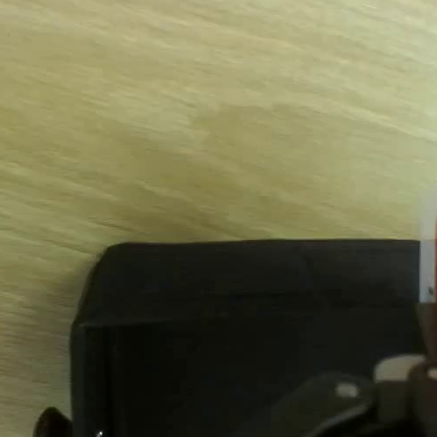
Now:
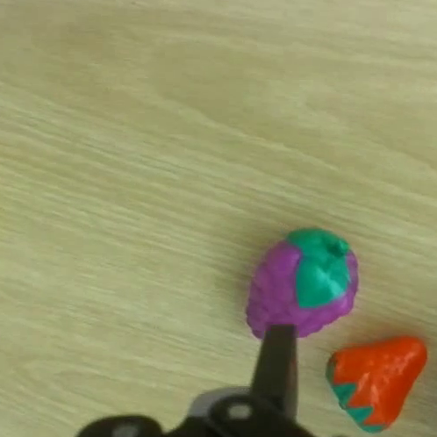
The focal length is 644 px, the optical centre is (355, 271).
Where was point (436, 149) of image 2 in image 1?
out of view
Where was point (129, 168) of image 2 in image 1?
out of view
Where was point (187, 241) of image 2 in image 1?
out of view
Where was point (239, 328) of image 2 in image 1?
out of view
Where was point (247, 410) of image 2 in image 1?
on the gripper
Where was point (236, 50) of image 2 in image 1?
out of view
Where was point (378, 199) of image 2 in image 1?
out of view
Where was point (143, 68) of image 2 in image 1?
out of view
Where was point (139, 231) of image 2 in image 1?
out of view
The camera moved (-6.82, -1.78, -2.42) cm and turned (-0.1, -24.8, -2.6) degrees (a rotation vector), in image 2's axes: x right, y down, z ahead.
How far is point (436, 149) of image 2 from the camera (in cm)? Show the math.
Match in image 1: out of view, so can't triangulate
Depth ≈ 29.6 cm
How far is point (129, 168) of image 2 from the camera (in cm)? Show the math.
Match in image 1: out of view, so can't triangulate
Depth ≈ 33.5 cm
